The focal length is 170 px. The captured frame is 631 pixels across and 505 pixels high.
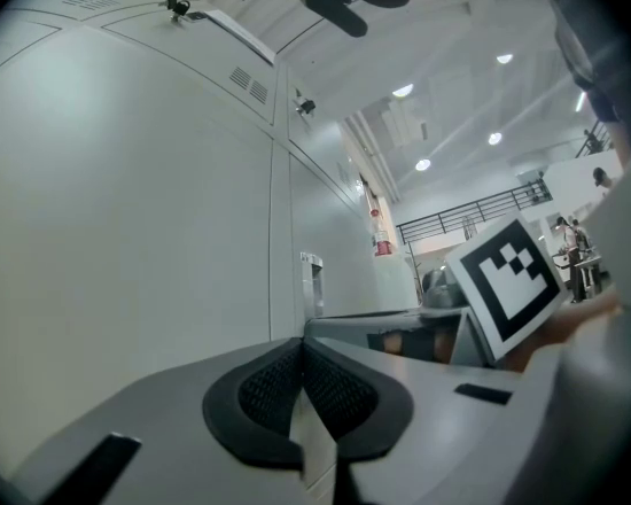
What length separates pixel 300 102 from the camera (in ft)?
1.075

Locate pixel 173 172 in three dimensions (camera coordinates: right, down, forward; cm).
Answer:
(-9.3, -5.4, 8.8)

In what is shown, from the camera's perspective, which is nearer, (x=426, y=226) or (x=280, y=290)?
(x=280, y=290)

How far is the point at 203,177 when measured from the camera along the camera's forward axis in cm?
10.7

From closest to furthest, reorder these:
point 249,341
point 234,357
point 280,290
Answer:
point 234,357
point 249,341
point 280,290

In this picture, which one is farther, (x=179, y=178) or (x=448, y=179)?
(x=448, y=179)

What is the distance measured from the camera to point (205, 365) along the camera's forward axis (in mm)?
63

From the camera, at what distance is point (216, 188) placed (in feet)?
0.376

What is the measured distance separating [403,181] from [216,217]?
259.74 inches

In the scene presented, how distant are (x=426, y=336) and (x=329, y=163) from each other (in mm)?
359

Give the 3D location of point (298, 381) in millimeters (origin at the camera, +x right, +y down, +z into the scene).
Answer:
(-10, 84, 96)

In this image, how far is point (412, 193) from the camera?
5.806 metres

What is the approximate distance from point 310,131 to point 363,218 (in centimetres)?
24.5

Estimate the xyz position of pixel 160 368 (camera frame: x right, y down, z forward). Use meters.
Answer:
(-0.077, 0.059, 0.056)

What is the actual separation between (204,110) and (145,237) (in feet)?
0.443

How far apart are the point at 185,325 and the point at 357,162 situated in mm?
5066

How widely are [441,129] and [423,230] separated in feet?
10.705

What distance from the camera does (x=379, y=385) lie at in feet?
0.183

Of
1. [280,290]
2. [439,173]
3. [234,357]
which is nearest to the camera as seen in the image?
[234,357]

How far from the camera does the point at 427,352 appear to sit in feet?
0.277

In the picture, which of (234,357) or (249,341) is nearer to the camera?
(234,357)

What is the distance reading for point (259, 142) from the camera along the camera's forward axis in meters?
0.173

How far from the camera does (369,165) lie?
4607 millimetres
